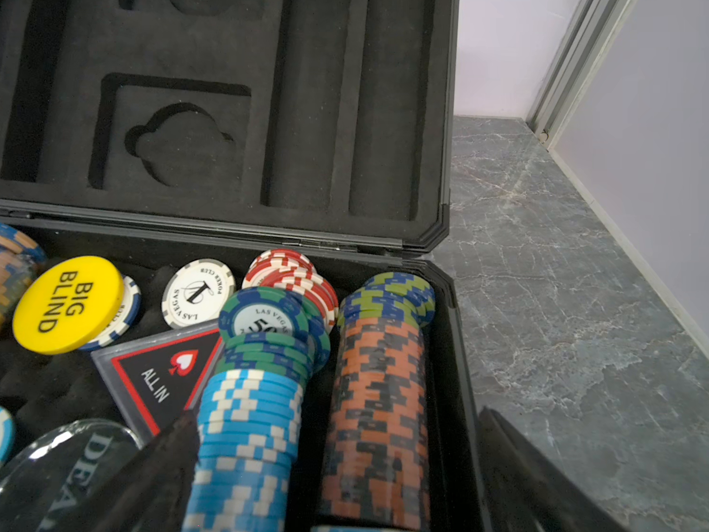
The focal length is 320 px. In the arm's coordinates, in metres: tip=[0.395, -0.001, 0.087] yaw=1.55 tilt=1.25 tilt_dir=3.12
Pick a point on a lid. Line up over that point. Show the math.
Lid: at (249, 108)
Spot straight below the gripper: (335, 445)
Offset right in the image: about -0.054 m
Offset up in the image: about 0.160 m
Image right, in the arm's axes = (cos(yaw), sin(yaw)) = (cos(1.55), sin(1.55)) = (0.021, 1.000)
Image up, in the arm's axes = (-sin(yaw), cos(yaw)) = (-1.000, 0.021)
Move = offset right * image right + offset up * image up = -0.054 * (0.021, 1.000) + 0.160 * (-1.000, 0.021) = (-0.161, -0.051) m
New position = tip + move = (0.395, -0.001) + (-0.161, -0.051) = (0.234, -0.052) m
Distance to move = sqrt((-0.161)^2 + (-0.051)^2) = 0.169 m
Lined up before the move (within 0.02 m)? 0.169 >= 0.02, so no
